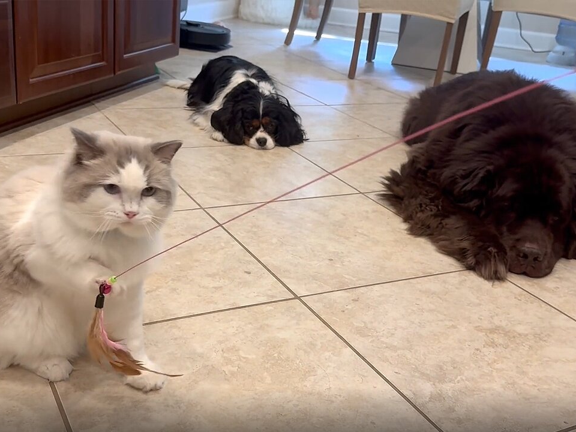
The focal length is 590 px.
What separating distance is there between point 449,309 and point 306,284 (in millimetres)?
374

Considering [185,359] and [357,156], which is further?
[357,156]

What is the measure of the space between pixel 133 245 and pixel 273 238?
2.80 ft

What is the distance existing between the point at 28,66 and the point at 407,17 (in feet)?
11.1

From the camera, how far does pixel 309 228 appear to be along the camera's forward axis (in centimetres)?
193

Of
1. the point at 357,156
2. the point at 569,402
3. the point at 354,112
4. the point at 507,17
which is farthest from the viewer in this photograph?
the point at 507,17

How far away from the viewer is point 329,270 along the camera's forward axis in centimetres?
168

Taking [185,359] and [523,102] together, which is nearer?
[185,359]

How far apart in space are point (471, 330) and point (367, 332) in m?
0.27

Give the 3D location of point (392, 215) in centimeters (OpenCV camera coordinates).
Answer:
(37, 0, 212)

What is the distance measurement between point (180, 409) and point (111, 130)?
173 cm

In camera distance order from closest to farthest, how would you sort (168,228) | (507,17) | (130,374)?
(130,374) → (168,228) → (507,17)

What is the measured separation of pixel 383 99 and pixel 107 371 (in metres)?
2.97

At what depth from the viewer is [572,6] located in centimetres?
409

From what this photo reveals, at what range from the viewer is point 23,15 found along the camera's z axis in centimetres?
222

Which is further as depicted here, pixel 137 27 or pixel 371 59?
pixel 371 59

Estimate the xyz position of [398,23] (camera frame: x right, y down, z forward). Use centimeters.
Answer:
(118, -206, 640)

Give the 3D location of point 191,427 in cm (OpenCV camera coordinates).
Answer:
(-17, 38, 105)

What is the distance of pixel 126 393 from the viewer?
43.7 inches

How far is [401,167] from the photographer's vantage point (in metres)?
2.25

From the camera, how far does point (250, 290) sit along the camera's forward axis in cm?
151

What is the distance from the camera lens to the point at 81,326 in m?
1.11

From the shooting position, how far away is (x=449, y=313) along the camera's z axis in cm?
155
